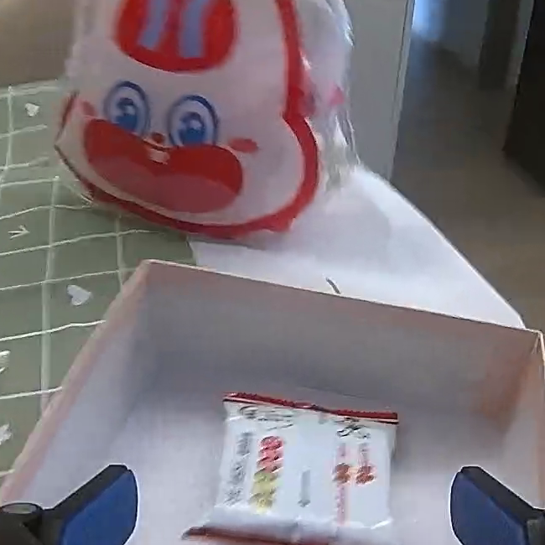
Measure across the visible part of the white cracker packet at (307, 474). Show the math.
True size ~ 7.1 cm
Opposite edges: (222, 461), (390, 487)
Size in pixels = sqrt((390 - 222)**2 + (487 - 461)**2) = 170 px
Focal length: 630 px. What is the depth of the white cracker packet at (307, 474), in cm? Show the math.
Depth = focal length * true size / size in pixels = 630 * 7.1 / 170 = 26.3 cm
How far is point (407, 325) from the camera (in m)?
0.289
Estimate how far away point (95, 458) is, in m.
0.270
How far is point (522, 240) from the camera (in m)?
1.911
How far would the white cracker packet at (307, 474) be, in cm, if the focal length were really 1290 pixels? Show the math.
Depth = focal length * true size / size in pixels = 1290 * 7.1 / 170 = 53.9 cm
